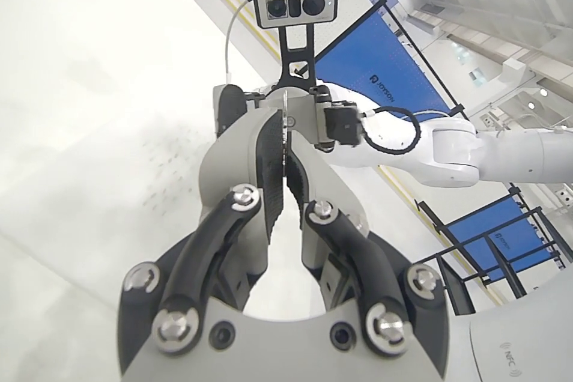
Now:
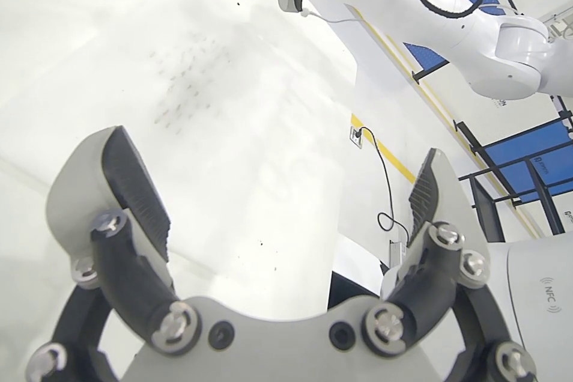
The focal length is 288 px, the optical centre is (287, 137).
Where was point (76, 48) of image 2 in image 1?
[80, 138]
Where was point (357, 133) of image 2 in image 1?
hidden
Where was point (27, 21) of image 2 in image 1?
[41, 114]
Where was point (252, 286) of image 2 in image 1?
hidden
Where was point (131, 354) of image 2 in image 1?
out of view
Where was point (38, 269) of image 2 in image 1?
[27, 346]
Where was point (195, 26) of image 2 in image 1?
[181, 119]
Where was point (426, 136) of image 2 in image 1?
[391, 215]
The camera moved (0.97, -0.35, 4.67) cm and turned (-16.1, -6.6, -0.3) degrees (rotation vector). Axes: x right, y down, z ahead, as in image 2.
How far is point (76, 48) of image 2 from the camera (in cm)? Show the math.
In image 1: (80, 138)
Lens distortion: too large to triangulate
Depth by eye ~ 23.2 cm
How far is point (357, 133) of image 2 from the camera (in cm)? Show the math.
In image 1: hidden, so can't triangulate
Depth by eye ~ 207.6 cm
